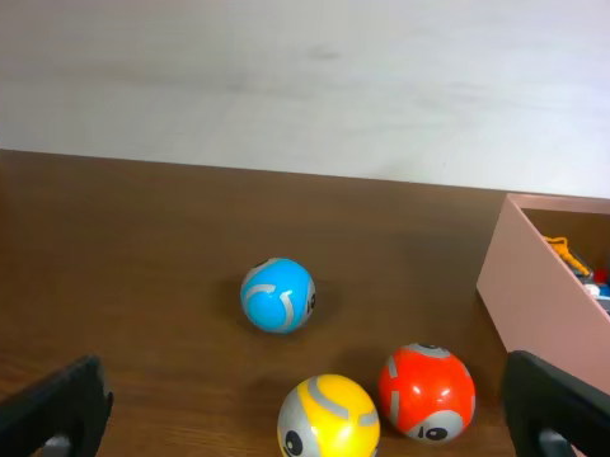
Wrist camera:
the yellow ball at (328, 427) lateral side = right
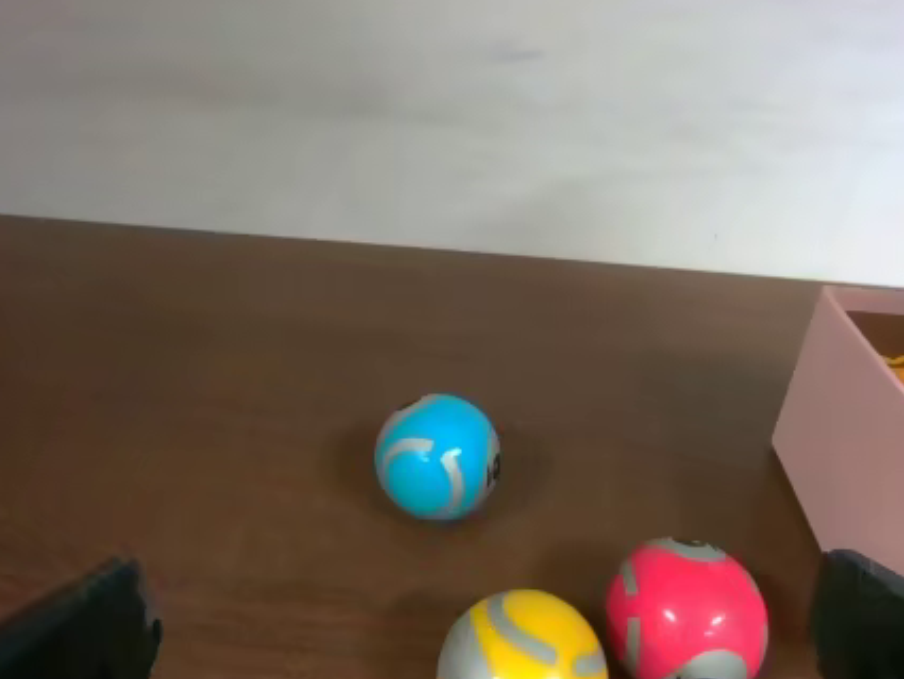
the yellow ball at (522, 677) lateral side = right
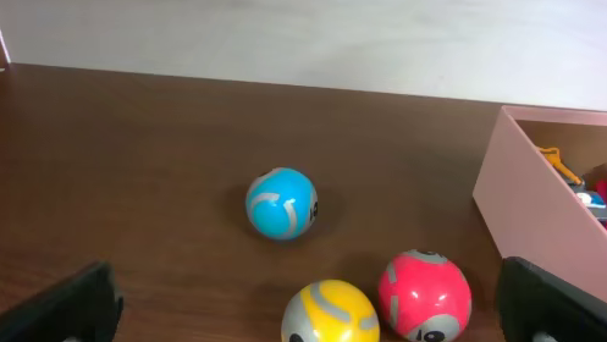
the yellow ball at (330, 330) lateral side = right
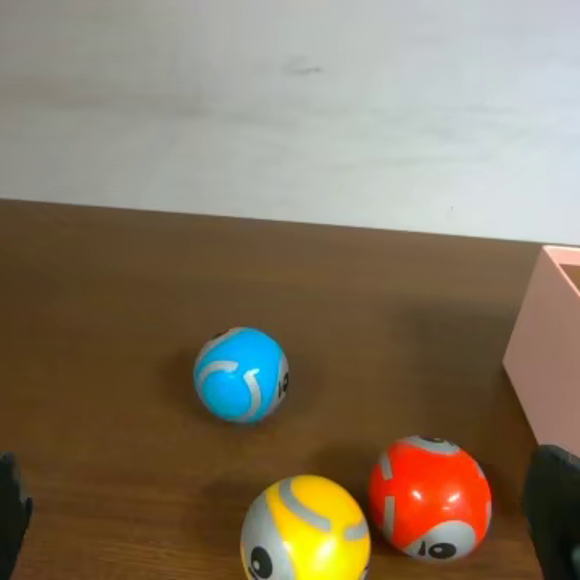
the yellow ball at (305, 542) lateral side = right
